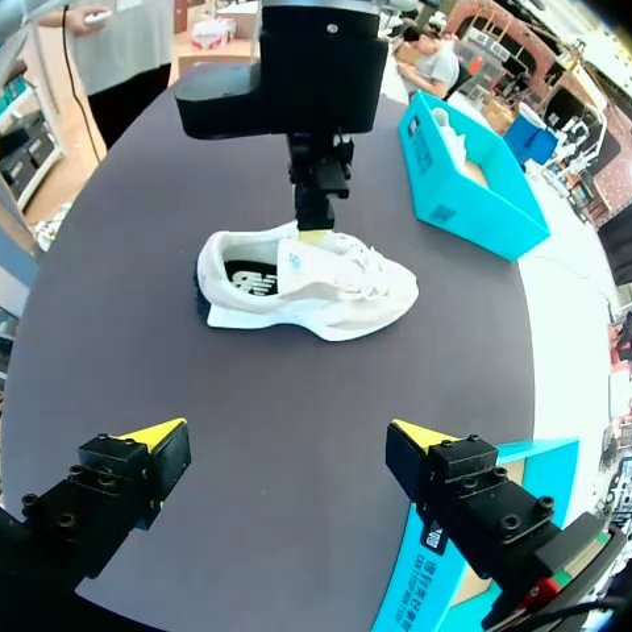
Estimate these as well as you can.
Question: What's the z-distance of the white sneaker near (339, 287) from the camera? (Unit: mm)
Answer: 288

